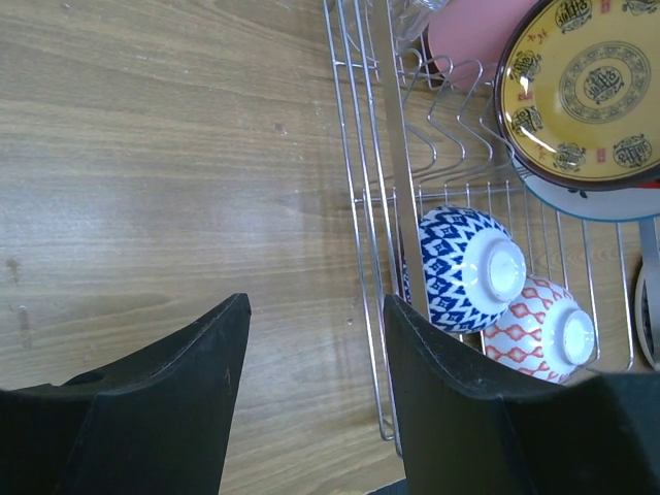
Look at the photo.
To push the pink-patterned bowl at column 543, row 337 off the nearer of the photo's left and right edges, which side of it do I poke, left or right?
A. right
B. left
B
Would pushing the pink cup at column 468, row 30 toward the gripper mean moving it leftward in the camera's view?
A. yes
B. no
A
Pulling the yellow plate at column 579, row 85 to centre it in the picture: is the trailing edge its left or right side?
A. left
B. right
B
